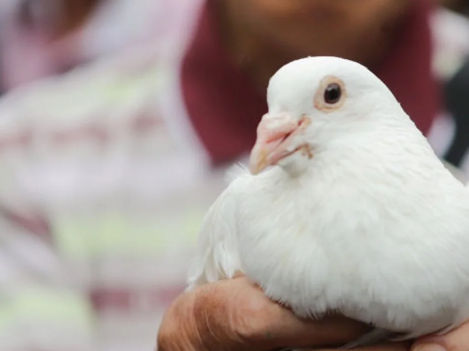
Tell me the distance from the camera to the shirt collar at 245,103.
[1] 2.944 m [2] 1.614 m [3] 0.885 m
3
